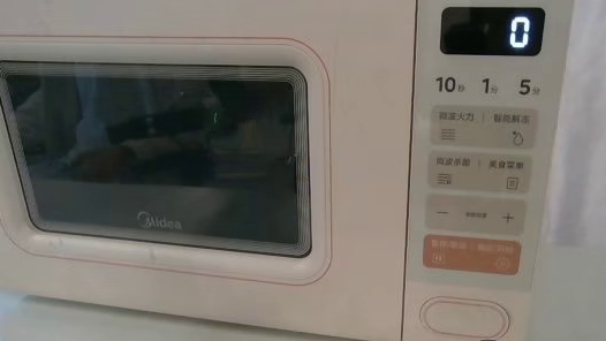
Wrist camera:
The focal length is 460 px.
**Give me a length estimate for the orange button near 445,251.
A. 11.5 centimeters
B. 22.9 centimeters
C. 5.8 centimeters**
C.

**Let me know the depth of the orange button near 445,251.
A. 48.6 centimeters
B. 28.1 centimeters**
B.

